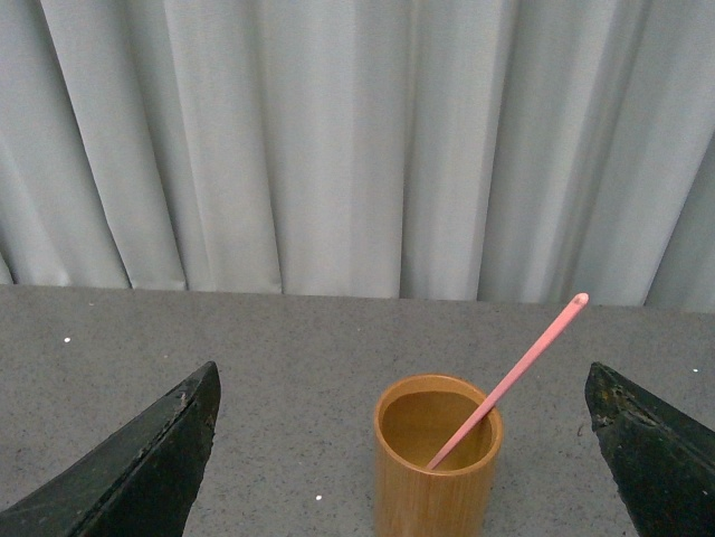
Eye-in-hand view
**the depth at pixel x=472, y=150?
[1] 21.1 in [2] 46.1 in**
1

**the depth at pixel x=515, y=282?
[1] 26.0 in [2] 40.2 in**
1

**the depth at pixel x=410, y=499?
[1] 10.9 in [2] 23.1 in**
1

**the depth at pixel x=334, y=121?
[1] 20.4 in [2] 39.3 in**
1

